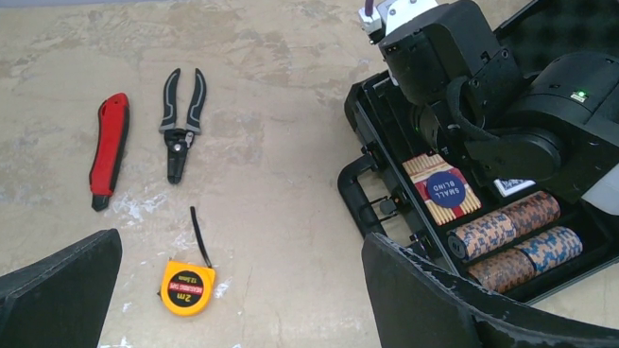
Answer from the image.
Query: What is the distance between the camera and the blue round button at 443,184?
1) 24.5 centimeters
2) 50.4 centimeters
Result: 2
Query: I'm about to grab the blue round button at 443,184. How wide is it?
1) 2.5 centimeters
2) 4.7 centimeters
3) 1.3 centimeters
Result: 2
